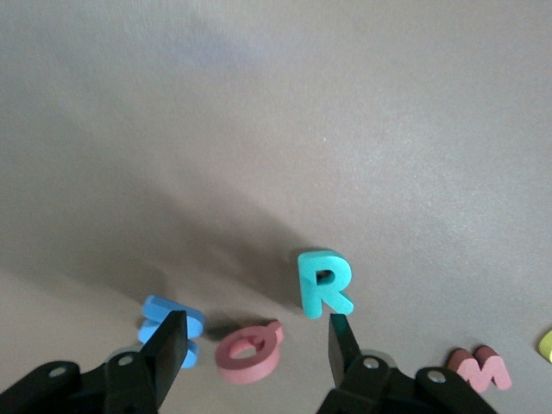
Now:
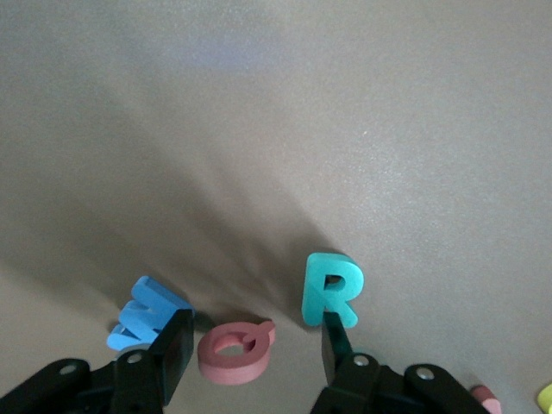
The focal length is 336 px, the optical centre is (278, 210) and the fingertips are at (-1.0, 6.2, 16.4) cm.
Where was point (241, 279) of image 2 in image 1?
[241, 283]
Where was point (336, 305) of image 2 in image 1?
[332, 296]
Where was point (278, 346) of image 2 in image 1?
[287, 342]
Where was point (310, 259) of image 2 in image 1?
[300, 259]
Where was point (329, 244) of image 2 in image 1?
[314, 243]
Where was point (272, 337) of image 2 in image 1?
[279, 335]
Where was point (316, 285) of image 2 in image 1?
[310, 282]
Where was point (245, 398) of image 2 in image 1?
[263, 392]
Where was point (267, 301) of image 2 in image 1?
[271, 303]
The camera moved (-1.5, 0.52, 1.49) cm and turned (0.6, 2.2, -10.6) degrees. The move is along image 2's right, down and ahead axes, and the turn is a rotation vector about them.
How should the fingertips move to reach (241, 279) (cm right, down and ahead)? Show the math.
In image 1: (241, 283)
Lens distortion: small
Corrected for the turn = (241, 283) rotated by (-0.6, -2.2, 10.6) degrees = (215, 278)
Shift in x = 215 - 241 = -26 px
Pixels from centre = 215 - 278 = -63 px
Depth = (focal length · move right - pixels from centre · move ahead) / shift = (336 · (-1.5) - (-63) · 1.49) / (-26) = (-504 - (-93.87)) / (-26) = -410.13 / (-26) = 15.8 cm
Right of the camera = (x - centre x) · depth / focal length = (241 - 278) · 15.8 / 336 = -1.7 cm
Down from the camera = (y - centre y) · depth / focal length = (279 - 210) · 15.8 / 336 = 3.2 cm
From the fingertips = (right, down, depth) - fingertips = (-1.7, 3.2, 15.8) - (-1.0, 6.2, 16.4) = (-0.7, -3.0, -0.6) cm
Between the fingers? no
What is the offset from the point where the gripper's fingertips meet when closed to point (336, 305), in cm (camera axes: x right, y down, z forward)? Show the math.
In image 1: (332, 296)
Lens distortion: small
Corrected for the turn = (332, 296) rotated by (-0.6, -2.2, 10.6) degrees = (302, 307)
Shift in x = 302 - 336 = -34 px
Pixels from centre = 302 - 278 = 24 px
Depth = (focal length · move right - pixels from centre · move ahead) / shift = (336 · (-1.5) - 24 · 1.49) / (-34) = (-504 - 35.76) / (-34) = -539.76 / (-34) = 15.9 cm
Right of the camera = (x - centre x) · depth / focal length = (336 - 278) · 15.9 / 336 = 2.7 cm
Down from the camera = (y - centre y) · depth / focal length = (305 - 210) · 15.9 / 336 = 4.5 cm
From the fingertips = (right, down, depth) - fingertips = (2.7, 4.5, 15.9) - (-1.0, 6.2, 16.4) = (3.7, -1.7, -0.5) cm
Between the fingers? maybe
